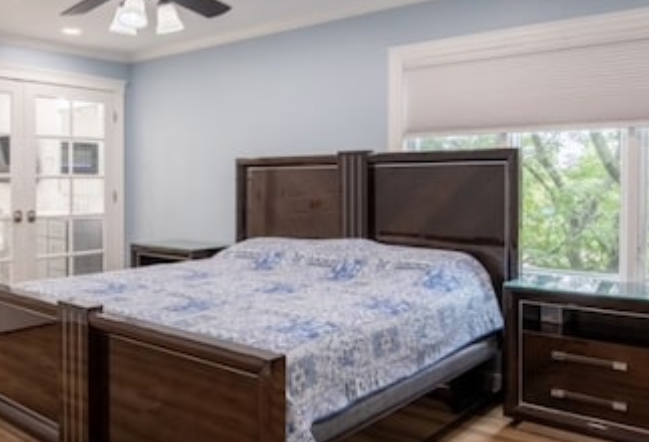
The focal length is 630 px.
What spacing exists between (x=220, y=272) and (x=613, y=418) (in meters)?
2.11

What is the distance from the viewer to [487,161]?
387cm

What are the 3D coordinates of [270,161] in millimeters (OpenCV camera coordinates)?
(-421, -447, 4698)

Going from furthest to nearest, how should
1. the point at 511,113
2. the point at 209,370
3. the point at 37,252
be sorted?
the point at 37,252 → the point at 511,113 → the point at 209,370

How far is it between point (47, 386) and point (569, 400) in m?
2.50

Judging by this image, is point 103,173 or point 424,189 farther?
point 103,173

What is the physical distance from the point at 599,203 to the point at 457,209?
0.74 metres

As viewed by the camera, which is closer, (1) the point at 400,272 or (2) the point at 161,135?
(1) the point at 400,272

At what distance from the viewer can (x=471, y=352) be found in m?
3.47

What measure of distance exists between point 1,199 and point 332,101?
277 centimetres

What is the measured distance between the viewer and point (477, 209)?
12.8 feet

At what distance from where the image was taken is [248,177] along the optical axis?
191 inches

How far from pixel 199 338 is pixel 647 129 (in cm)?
271

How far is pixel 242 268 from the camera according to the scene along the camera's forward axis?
158 inches

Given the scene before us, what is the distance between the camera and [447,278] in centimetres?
351

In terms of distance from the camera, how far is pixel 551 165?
13.0ft

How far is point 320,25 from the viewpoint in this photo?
4609 millimetres

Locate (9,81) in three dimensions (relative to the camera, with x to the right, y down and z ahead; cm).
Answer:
(-259, -115, 480)

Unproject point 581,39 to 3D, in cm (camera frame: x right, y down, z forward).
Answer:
(137, -100, 369)

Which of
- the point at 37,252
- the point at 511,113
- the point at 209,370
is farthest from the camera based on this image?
the point at 37,252

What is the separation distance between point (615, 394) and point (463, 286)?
0.81 m

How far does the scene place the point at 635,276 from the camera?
147 inches

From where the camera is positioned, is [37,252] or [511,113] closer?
[511,113]
